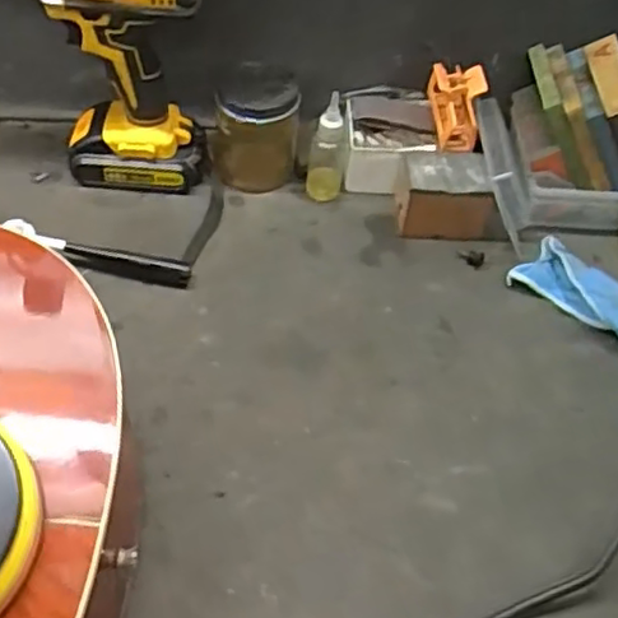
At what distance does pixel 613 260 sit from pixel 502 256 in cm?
10.8

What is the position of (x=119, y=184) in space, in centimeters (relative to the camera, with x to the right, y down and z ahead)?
(-16.4, -10.8, 66.6)

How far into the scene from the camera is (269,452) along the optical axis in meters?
0.524

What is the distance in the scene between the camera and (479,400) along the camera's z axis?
1.836 ft

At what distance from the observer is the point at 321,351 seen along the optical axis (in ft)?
1.897

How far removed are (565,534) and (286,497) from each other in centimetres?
18.1

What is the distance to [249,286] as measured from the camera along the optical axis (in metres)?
0.617

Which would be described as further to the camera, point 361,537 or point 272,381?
point 272,381

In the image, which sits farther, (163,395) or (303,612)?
(163,395)

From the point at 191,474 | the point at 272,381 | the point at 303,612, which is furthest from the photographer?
the point at 272,381

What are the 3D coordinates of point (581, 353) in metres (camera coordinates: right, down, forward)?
(0.208, 0.034, 0.595)

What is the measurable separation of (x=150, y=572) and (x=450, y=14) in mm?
493

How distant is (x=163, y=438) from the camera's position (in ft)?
1.717

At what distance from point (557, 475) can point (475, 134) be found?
29.1 centimetres

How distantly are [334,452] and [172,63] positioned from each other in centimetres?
36.9

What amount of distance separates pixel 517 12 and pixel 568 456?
362mm

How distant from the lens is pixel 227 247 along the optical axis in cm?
63.9

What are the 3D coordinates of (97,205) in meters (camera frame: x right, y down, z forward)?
(-0.180, -0.088, 0.658)

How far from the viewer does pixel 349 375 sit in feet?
1.854

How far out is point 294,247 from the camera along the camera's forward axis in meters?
0.648

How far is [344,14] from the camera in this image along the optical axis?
2.133 ft

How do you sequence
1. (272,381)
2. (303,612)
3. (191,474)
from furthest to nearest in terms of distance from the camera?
(272,381), (191,474), (303,612)
